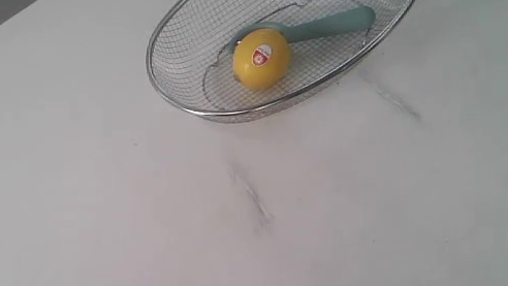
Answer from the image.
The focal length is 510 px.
What's the length of the vector from the pale blue-grey handle at (357, 19) to the lemon at (261, 57)? Use metres. No need to be exact.
approximately 0.12 m
I need the width of the lemon. Use metres. No need to be exact.
approximately 0.06 m
